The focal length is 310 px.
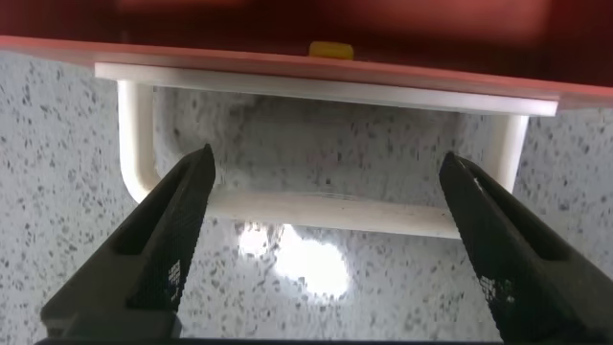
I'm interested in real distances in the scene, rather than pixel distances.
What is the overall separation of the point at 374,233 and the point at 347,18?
0.349 feet

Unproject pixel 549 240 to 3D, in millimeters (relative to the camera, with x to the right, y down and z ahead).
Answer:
(62, 16, 78)

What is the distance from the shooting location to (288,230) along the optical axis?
0.541 ft

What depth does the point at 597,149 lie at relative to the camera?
157 mm

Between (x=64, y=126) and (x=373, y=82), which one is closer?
(x=373, y=82)

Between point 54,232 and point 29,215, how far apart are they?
0.050 ft

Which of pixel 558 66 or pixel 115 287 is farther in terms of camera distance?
pixel 558 66

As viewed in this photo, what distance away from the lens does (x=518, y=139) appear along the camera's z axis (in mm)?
132

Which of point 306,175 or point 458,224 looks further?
point 306,175

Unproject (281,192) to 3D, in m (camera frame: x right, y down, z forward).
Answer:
(-0.012, 0.008, 0.161)

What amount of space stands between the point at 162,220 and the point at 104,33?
100 millimetres

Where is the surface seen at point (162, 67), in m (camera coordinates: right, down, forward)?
(-0.048, -0.037, 0.104)

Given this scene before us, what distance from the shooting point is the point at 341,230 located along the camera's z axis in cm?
16.5

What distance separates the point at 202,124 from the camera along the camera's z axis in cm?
15.5

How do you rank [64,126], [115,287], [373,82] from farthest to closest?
1. [64,126]
2. [373,82]
3. [115,287]

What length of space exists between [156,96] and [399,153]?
12.5 cm

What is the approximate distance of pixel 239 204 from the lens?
128 mm

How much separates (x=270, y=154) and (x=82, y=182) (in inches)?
3.91

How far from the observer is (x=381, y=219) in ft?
0.421

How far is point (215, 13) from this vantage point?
0.466 ft

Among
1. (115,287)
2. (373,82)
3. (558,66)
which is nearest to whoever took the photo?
(115,287)

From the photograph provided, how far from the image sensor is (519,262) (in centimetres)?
7.5

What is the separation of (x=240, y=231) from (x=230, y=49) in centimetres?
9.2
